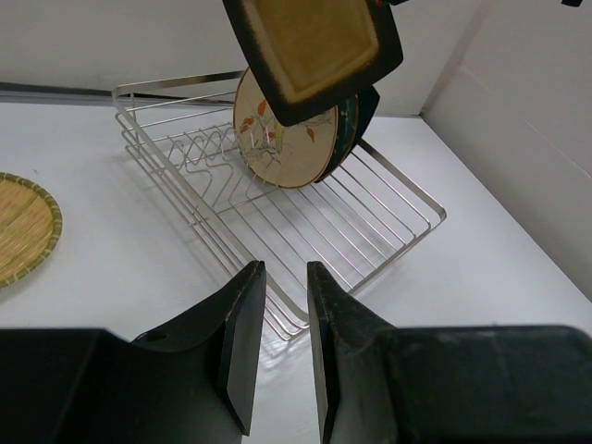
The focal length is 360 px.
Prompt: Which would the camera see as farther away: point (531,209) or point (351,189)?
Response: point (531,209)

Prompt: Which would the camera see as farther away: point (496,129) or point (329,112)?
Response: point (496,129)

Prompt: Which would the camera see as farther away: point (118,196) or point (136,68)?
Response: point (136,68)

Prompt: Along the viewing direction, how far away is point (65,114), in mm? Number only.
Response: 556

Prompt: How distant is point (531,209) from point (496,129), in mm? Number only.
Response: 205

